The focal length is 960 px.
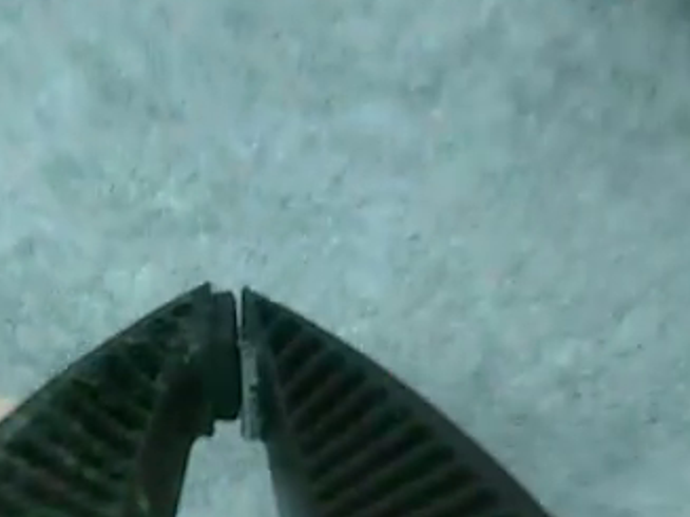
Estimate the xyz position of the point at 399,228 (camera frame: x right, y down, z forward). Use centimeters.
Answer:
(1.3, -0.7, 22.0)

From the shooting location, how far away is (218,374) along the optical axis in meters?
0.127

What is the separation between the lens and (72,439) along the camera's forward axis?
102 millimetres

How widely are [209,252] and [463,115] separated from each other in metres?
0.065

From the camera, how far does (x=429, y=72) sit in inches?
8.08

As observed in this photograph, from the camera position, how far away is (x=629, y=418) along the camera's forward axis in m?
0.249

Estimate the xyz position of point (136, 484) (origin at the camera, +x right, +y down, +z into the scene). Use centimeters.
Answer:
(-2.1, 2.3, 9.9)

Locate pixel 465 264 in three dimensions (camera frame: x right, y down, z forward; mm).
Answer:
(28, 1, 225)

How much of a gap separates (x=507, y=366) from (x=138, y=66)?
4.47 inches

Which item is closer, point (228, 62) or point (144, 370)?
point (144, 370)

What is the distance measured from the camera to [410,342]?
233 millimetres

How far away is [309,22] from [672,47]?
0.258ft

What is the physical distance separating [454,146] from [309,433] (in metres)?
0.119

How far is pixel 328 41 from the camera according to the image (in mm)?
200

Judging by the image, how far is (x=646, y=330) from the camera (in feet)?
0.782

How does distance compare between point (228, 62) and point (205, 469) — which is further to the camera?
point (205, 469)

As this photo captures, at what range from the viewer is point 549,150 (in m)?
0.216

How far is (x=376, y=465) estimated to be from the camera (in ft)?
0.331

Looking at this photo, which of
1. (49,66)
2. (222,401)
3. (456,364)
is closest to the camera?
(222,401)

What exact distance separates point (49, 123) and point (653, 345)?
0.152m

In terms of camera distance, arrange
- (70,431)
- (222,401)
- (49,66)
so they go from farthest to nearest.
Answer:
1. (49,66)
2. (222,401)
3. (70,431)

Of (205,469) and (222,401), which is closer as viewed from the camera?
(222,401)

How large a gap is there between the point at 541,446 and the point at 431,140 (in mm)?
88
